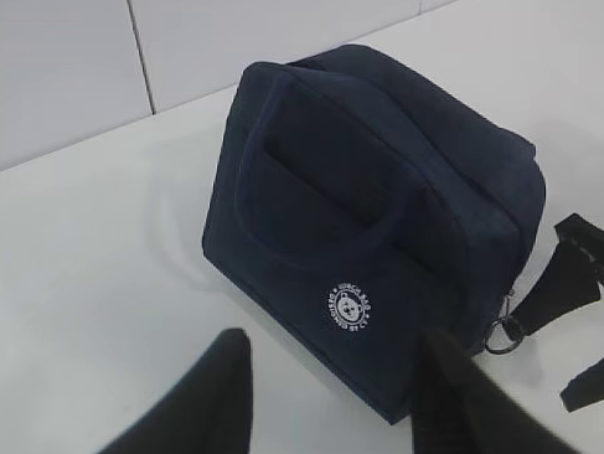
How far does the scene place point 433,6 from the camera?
0.840 metres

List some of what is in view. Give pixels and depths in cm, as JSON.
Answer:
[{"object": "small round white logo", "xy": [352, 307], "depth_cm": 41.5}]

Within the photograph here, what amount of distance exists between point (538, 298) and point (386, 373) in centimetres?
12.2

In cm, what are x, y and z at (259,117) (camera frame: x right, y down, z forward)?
(-2.8, -7.3, 40.5)

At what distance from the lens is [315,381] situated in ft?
1.550

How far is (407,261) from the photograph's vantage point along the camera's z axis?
37.7 cm

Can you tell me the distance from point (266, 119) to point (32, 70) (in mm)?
293

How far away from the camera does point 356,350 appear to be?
1.402 ft

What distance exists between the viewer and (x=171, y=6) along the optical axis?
2.007 feet

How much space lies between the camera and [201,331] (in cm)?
50.2

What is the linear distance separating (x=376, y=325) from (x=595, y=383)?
0.138 m

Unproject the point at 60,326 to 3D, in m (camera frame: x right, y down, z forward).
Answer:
(-0.196, 0.081, 0.507)

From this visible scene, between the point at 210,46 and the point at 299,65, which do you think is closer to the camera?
the point at 299,65

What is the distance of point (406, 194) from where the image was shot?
35.3 cm

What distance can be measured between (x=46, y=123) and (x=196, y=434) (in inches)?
23.77

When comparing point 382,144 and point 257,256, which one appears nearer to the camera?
point 382,144

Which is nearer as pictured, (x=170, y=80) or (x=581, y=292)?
(x=581, y=292)

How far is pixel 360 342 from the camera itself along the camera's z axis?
16.65 inches
